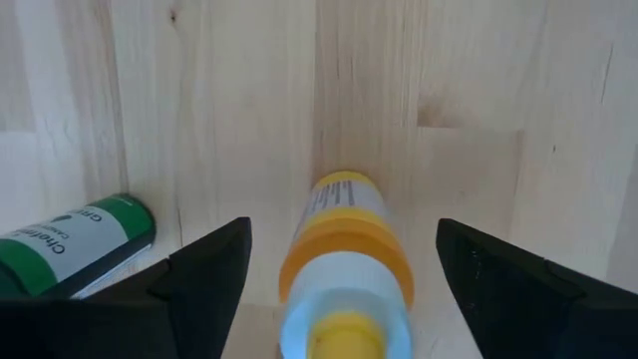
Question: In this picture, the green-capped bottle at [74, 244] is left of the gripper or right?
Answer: Left.

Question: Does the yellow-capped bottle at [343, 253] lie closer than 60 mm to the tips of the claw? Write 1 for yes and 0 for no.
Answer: 1

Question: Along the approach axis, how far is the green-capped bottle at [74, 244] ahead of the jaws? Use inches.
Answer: 0.4 in.

